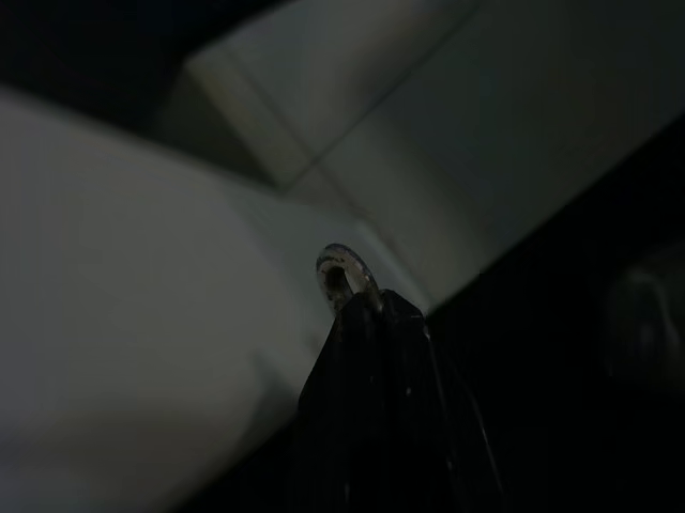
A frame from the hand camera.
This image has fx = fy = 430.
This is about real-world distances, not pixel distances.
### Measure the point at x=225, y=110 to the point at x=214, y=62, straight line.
87 mm

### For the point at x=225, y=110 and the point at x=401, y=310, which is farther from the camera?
the point at x=225, y=110

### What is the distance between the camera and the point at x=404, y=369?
73 mm

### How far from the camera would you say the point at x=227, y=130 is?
747 mm

